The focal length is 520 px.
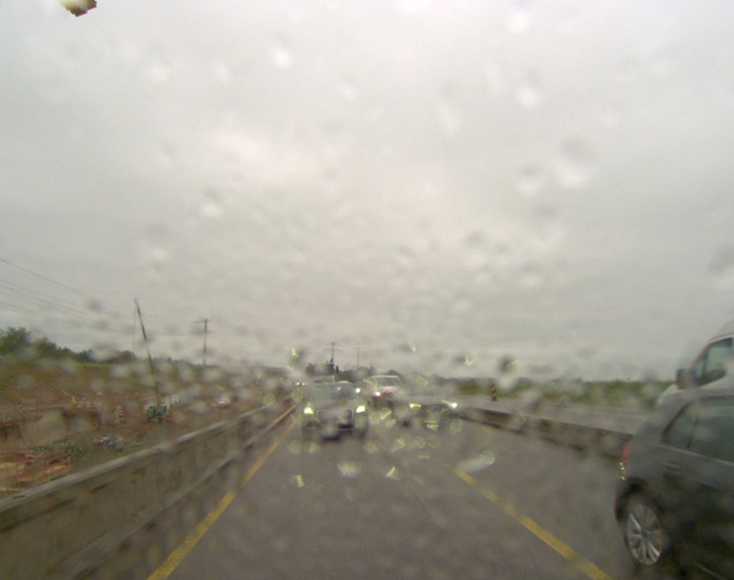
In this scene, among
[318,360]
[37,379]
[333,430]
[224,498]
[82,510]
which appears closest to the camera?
[82,510]

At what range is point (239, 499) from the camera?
6.96 meters

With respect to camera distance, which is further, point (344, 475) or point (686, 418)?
point (344, 475)

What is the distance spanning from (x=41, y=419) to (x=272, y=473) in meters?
54.4

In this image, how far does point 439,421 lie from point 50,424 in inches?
2254

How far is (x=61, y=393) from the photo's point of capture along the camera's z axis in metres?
67.5

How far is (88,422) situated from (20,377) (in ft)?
33.1

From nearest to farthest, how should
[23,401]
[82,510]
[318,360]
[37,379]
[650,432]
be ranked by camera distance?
1. [82,510]
2. [650,432]
3. [318,360]
4. [23,401]
5. [37,379]

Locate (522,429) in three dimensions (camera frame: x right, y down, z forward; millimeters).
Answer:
(4270, 3845, 14195)

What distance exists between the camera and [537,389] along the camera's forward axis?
5181cm

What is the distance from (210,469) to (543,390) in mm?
46808

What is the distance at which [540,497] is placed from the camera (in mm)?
6919

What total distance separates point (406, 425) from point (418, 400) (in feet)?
3.09

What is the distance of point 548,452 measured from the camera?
11146mm

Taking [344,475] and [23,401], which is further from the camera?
[23,401]

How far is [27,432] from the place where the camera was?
51.6 metres

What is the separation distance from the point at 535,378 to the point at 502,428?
47155mm

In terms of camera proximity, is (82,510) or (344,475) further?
(344,475)

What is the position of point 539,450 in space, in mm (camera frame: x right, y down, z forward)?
(3774, 3537, 11276)

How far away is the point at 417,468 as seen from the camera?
9.22 metres

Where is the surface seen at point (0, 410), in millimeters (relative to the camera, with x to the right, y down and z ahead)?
(-33736, 10749, 44416)

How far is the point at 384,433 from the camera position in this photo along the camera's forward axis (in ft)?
50.4

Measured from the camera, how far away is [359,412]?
13.7m
